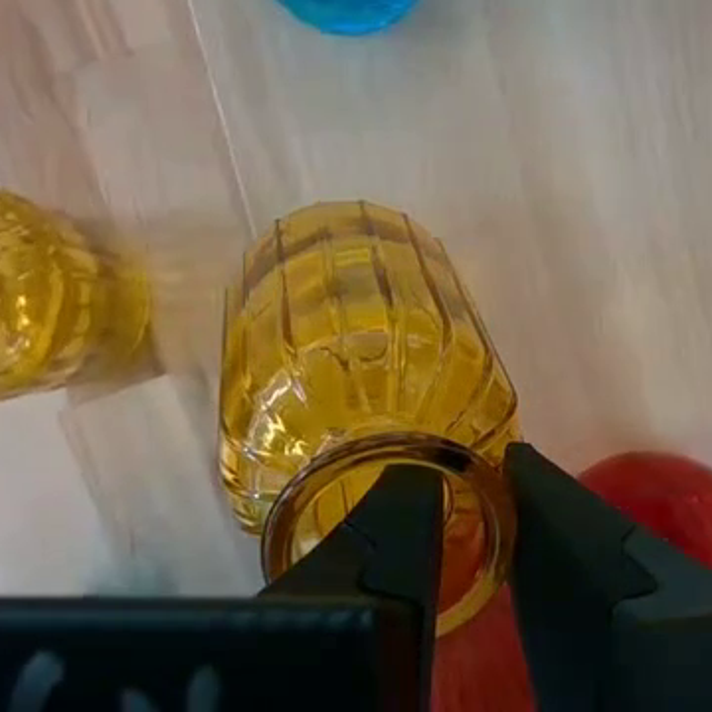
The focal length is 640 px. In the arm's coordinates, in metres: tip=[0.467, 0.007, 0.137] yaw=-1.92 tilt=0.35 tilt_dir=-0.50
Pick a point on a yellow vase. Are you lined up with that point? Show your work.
Yellow vase: at (364, 378)
Where the gripper would land: (478, 473)
Offset right in the image ≈ -0.018 m
Offset up in the image ≈ 0.016 m
Image right, in the arm's axes = (cos(yaw), sin(yaw)) = (cos(-1.92), sin(-1.92)) = (-0.342, -0.940)
Image up, in the arm's axes = (-sin(yaw), cos(yaw)) = (0.940, -0.342)
Move = offset right · image right + offset up · image up = -0.018 · (-0.342, -0.940) + 0.016 · (0.940, -0.342) = (0.021, 0.011) m
Target = tip + move = (0.467, 0.007) + (0.021, 0.011) = (0.488, 0.018) m
Length of the move = √(0.021² + 0.011²) = 0.024 m
Lined up (within 0.02 m)? 0.024 ≥ 0.02, so no
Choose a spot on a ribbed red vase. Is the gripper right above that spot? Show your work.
Ribbed red vase: at (663, 487)
Where the gripper would land: (478, 473)
Offset right in the image ≈ 0.063 m
Offset up in the image ≈ -0.018 m
Image right, in the arm's axes = (cos(yaw), sin(yaw)) = (cos(-1.92), sin(-1.92)) = (-0.342, -0.940)
Image up, in the arm's axes = (-sin(yaw), cos(yaw)) = (0.940, -0.342)
Move = offset right · image right + offset up · image up = 0.063 · (-0.342, -0.940) + (-0.018) · (0.940, -0.342) = (-0.038, -0.053) m
Target = tip + move = (0.467, 0.007) + (-0.038, -0.053) = (0.429, -0.046) m
Length of the move = √((-0.038)² + (-0.053)²) = 0.065 m
Lined up (within 0.02 m)? 0.065 ≥ 0.02, so no
